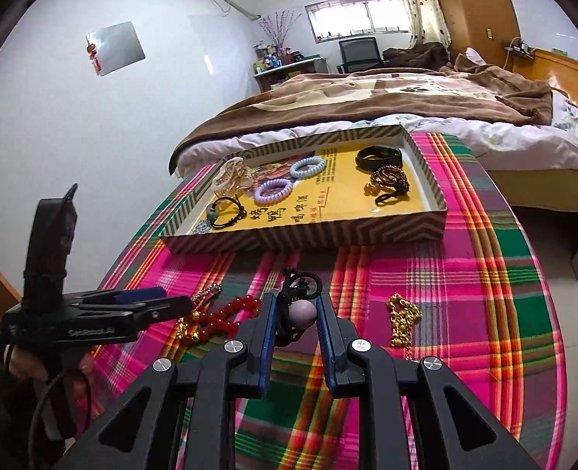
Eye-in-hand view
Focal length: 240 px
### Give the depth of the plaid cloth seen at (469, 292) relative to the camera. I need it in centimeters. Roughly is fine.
14 cm

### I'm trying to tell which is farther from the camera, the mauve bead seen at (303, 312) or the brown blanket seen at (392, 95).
the brown blanket

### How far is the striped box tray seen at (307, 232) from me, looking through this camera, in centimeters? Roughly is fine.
21 cm

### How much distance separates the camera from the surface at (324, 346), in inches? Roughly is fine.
3 in

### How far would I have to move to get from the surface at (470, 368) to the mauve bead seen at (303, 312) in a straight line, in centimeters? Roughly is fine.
12 cm

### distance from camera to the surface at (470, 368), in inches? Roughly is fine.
4 in

